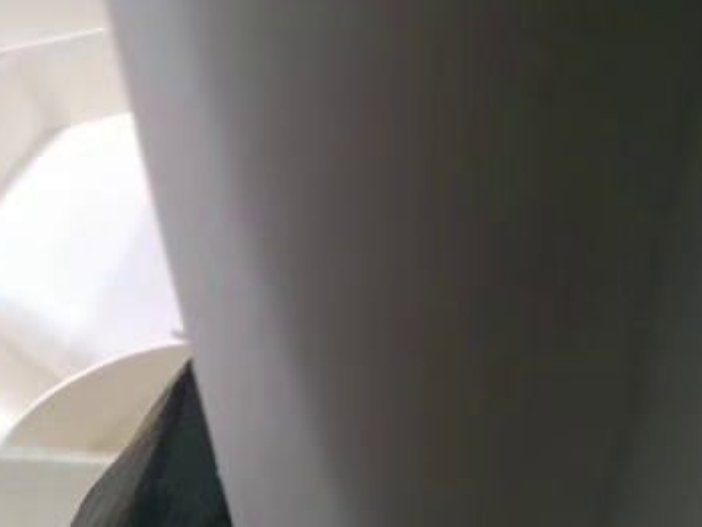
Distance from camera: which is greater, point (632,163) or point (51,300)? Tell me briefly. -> Between point (632,163) and point (51,300), the one lying at greater depth is point (51,300).
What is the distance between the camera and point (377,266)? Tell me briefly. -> Relative to the camera, point (377,266) sits at a depth of 5.2 cm.
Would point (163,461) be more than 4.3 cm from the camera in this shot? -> yes
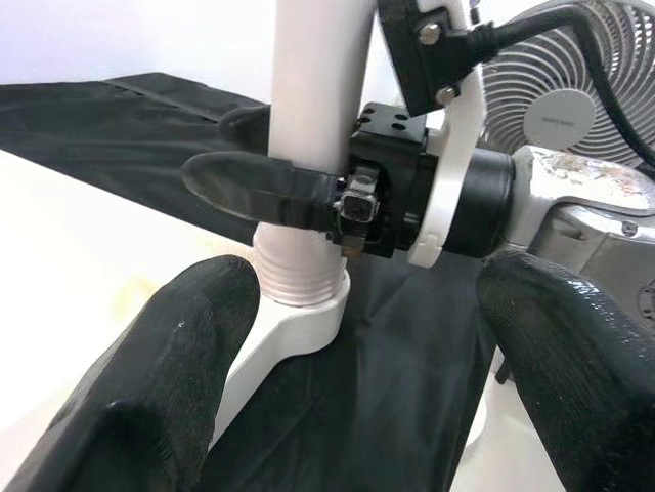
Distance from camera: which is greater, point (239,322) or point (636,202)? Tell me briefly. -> Between point (239,322) and point (636,202), the one lying at greater depth is point (636,202).
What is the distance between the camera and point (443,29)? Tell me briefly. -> Relative to the camera, point (443,29) sits at a depth of 12.1 cm.
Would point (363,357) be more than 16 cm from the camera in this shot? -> yes
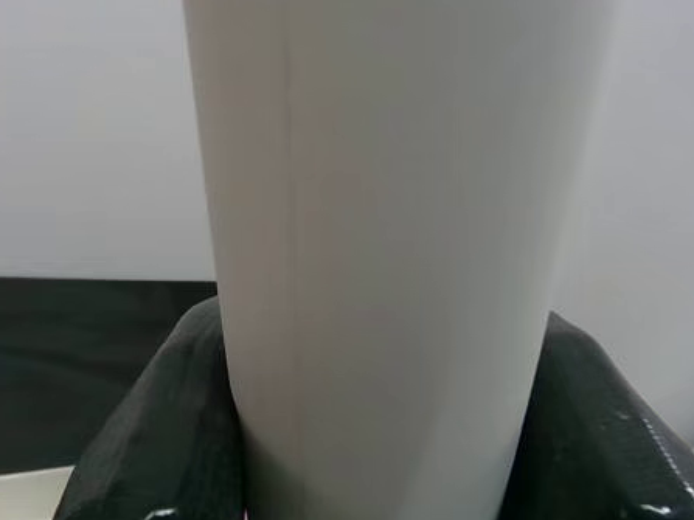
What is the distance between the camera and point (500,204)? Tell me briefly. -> Relative to the camera, point (500,204) sits at a depth of 5.5 cm.
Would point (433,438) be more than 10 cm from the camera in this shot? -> no
